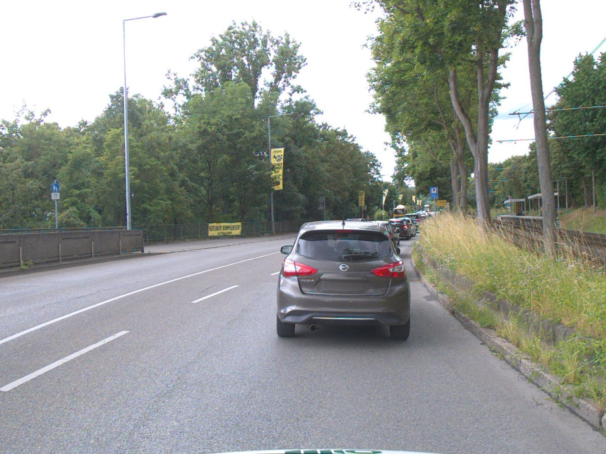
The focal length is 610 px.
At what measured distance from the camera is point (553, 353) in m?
6.10

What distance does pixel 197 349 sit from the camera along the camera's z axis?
24.0 feet

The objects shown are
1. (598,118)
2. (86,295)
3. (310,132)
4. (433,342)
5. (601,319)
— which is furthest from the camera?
(310,132)

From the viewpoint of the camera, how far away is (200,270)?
18.4 metres

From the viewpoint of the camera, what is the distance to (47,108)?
121 ft

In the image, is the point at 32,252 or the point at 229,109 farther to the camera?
the point at 229,109

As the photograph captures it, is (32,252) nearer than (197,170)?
Yes

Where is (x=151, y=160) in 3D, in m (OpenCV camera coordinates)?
(-9.96, -4.17, 40.09)

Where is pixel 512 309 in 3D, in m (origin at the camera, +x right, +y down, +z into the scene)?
(2.94, 1.11, 8.60)

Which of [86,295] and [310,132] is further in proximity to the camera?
[310,132]

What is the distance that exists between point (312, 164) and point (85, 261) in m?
48.4

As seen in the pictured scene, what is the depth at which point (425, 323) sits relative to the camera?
933cm

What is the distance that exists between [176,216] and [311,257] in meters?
38.7

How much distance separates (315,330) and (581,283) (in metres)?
3.33

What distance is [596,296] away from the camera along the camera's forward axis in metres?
6.43

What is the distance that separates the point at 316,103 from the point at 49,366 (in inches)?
2653

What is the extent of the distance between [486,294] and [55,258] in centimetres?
1416

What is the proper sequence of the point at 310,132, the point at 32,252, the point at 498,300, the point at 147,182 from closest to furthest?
the point at 498,300
the point at 32,252
the point at 147,182
the point at 310,132

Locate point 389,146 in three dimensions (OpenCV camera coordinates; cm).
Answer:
(623, -552, 4403)

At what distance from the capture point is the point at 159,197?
130 feet

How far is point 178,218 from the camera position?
45.2 meters

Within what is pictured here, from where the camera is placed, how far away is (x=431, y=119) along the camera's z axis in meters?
35.0

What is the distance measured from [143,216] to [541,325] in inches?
1317
